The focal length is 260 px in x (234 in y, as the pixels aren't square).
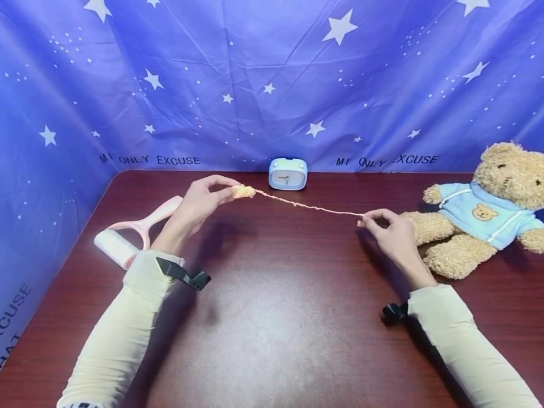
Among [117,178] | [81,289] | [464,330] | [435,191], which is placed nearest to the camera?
[464,330]

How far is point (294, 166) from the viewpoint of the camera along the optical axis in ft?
1.970

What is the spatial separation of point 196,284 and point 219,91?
373mm

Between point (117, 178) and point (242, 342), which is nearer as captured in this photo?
point (242, 342)

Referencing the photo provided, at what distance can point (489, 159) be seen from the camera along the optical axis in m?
0.523

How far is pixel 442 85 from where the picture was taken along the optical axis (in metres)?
0.504

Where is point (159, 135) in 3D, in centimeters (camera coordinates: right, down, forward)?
(-27.1, -18.2, 62.7)

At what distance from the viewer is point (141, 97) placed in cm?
55.0

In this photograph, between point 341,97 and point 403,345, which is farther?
point 341,97

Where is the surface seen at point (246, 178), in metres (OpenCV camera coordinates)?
(-0.069, -0.077, 0.706)

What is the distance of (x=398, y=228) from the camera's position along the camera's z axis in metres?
0.465

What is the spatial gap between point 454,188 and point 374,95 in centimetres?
26.8

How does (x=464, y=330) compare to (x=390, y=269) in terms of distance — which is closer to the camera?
(x=464, y=330)

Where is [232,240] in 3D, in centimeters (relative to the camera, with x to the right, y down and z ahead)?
(-8.6, 8.8, 57.2)

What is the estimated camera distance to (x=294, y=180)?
2.115 feet

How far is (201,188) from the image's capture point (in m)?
0.424

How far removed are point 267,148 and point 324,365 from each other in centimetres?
48.1

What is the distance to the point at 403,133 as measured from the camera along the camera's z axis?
600mm

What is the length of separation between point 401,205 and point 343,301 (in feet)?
0.965

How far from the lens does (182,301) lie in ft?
1.600

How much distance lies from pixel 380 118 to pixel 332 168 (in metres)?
0.178

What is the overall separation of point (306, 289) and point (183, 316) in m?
0.231

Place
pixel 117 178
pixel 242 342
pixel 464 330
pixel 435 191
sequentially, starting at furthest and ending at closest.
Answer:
pixel 117 178, pixel 435 191, pixel 242 342, pixel 464 330
